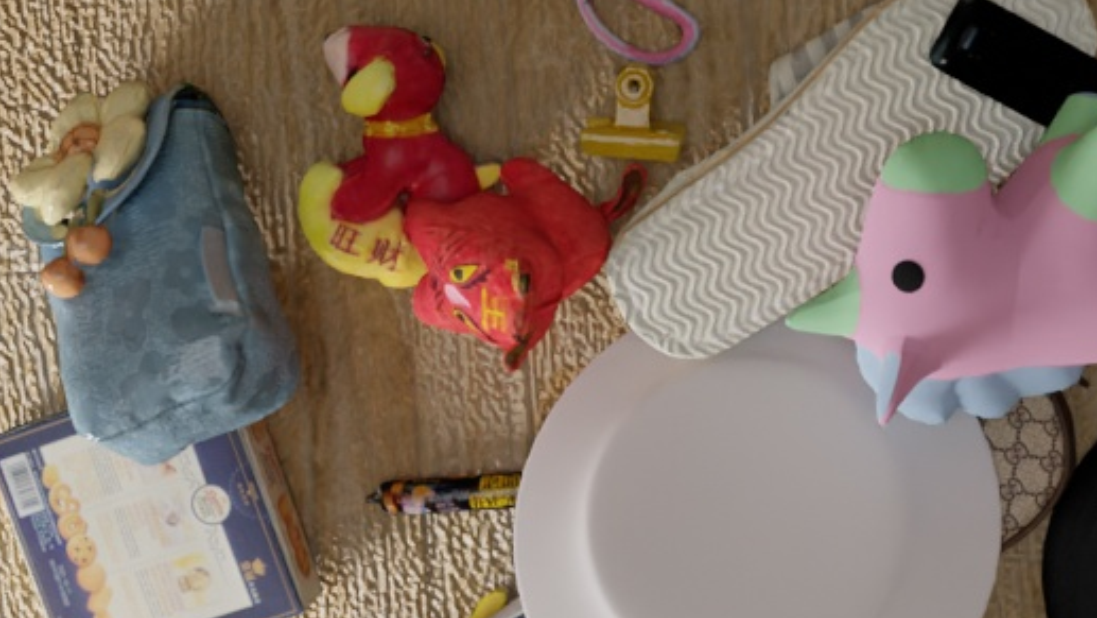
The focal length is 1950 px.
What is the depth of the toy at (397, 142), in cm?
100.2
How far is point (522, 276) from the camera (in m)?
0.93
